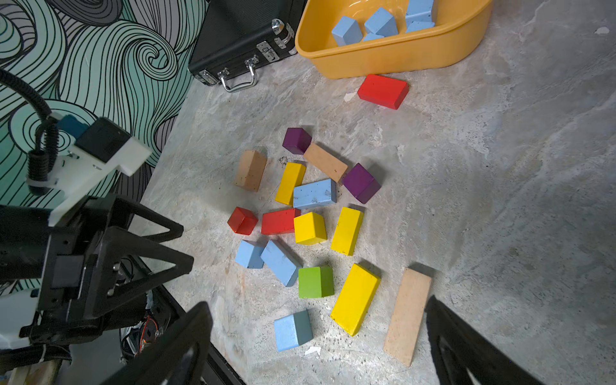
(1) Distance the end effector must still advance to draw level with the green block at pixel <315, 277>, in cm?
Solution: around 11.4cm
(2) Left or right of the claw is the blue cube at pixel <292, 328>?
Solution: left
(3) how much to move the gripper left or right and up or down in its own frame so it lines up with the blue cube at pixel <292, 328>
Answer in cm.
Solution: 2.5cm left, 14.7cm down
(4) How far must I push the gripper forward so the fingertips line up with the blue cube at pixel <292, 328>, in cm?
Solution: around 8.9cm
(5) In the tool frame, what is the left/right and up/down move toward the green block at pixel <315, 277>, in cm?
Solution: 0.1cm right, 10.2cm down
